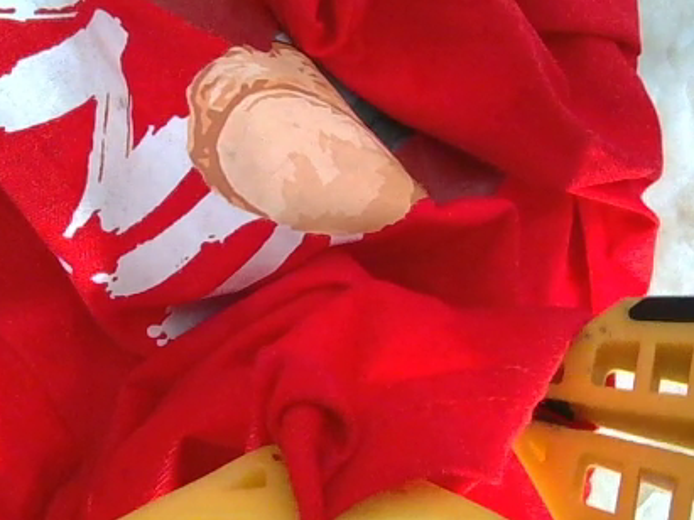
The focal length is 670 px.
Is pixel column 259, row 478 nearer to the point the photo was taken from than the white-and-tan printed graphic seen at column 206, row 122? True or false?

true

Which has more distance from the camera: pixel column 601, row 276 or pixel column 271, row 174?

pixel column 601, row 276

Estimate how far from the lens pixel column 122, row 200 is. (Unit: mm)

about 129 mm

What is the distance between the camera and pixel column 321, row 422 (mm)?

about 87 mm

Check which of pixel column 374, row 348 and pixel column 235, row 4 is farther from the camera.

pixel column 235, row 4

